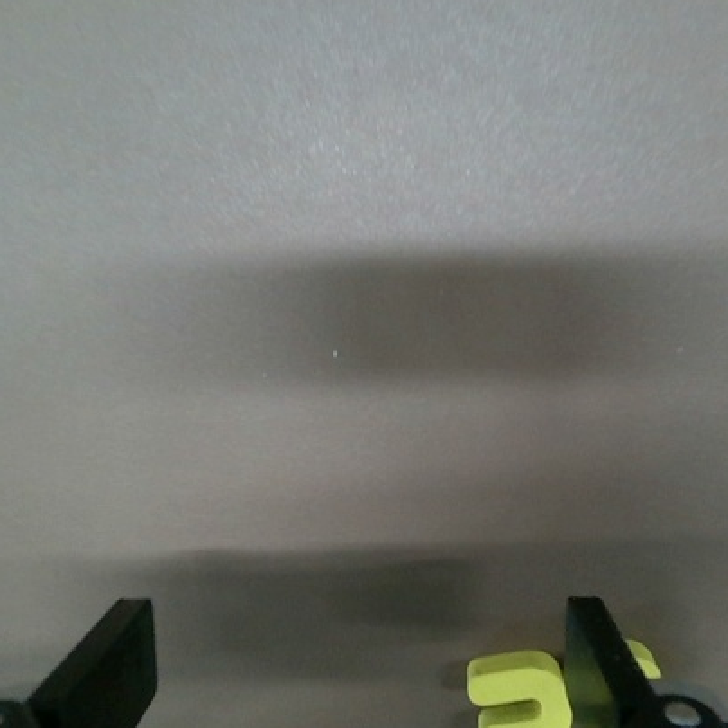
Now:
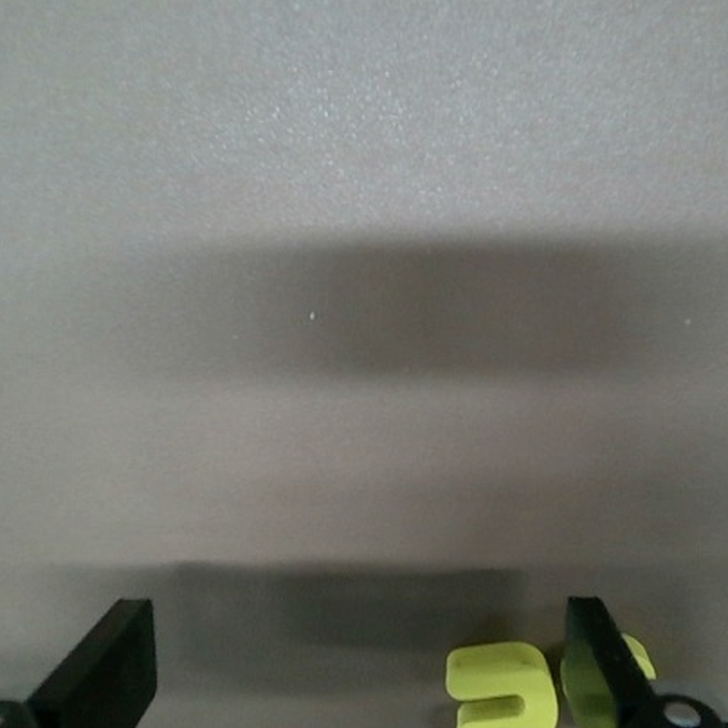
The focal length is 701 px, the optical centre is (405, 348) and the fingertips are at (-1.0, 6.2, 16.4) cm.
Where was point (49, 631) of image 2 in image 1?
[66, 623]
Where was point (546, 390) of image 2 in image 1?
[545, 391]
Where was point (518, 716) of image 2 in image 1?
[535, 719]
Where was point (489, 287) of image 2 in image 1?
[491, 300]
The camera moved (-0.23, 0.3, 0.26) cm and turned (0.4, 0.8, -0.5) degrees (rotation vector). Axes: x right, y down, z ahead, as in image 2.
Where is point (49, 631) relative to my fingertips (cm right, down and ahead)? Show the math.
Same point in image 1: (66, 623)
Lens distortion: small
With the camera's turn undone = (66, 623) rotated by (-0.4, -0.8, 0.5) degrees = (50, 628)
Disparity in y = 628 - 631 = -3 px, too small to triangulate
Estimated depth ~ 17.0 cm
Right of the camera ~ -8.7 cm
Down from the camera ~ 7.0 cm
Offset = (right, down, depth) - fingertips = (-8.7, 7.0, 17.0) - (-1.0, 6.2, 16.4) = (-7.7, 0.8, 0.6) cm
Between the fingers? no
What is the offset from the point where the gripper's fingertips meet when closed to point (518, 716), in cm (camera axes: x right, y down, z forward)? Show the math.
Same point in image 1: (535, 719)
Lens distortion: small
With the camera's turn undone = (535, 719) rotated by (-0.4, -0.8, 0.5) degrees = (522, 725)
Disparity in y = 725 - 716 = 9 px, too small to triangulate
Estimated depth ~ 15.8 cm
Right of the camera = (x - centre x) * depth / focal length = (518 - 405) * 15.8 / 701 = 2.5 cm
Down from the camera = (y - centre y) * depth / focal length = (716 - 348) * 15.8 / 701 = 8.3 cm
Offset = (right, down, depth) - fingertips = (2.5, 8.3, 15.8) - (-1.0, 6.2, 16.4) = (3.5, 2.1, -0.6) cm
Between the fingers? no
